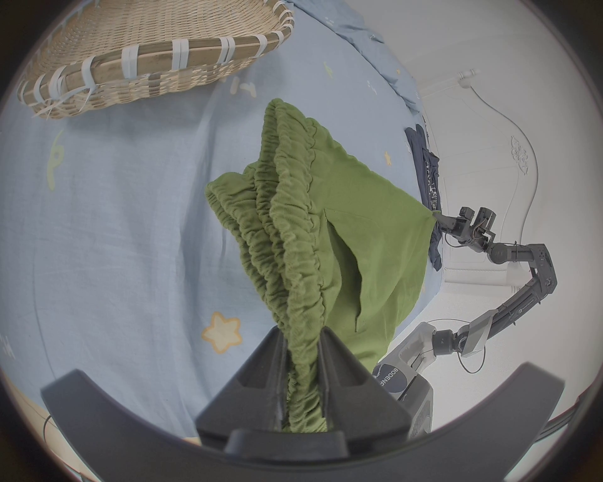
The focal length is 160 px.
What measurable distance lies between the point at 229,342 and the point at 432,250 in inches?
25.42

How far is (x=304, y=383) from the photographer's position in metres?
0.06

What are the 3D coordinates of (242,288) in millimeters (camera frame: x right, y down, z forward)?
(-50, 40, 131)

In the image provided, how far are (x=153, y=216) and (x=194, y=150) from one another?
6.0 cm

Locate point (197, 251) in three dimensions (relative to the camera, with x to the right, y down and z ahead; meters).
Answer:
(-0.079, 0.008, 0.110)

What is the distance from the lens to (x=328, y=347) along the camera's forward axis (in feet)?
0.22

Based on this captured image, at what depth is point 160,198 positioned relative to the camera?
93 millimetres

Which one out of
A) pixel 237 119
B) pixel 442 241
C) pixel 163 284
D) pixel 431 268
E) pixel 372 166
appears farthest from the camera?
pixel 442 241

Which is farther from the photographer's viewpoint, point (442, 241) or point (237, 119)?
point (442, 241)

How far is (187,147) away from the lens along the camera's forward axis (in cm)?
10.2

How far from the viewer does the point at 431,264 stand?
538 mm

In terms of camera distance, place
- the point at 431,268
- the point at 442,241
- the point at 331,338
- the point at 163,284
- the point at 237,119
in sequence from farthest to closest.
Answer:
1. the point at 442,241
2. the point at 431,268
3. the point at 237,119
4. the point at 163,284
5. the point at 331,338

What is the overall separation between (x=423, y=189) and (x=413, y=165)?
9.1 centimetres

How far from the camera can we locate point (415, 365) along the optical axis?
31.3 centimetres

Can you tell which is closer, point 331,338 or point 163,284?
point 331,338

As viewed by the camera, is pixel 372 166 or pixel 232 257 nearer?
pixel 232 257

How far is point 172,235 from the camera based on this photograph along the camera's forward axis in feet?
0.33

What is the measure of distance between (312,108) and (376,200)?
0.15 metres

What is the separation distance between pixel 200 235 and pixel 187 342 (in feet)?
0.28

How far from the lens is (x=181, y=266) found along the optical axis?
10.2cm

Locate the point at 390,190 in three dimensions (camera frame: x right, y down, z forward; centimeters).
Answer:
(13.6, -7.8, 22.3)

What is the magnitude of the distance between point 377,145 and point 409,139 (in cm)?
31.6

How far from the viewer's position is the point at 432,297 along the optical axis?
58.2cm
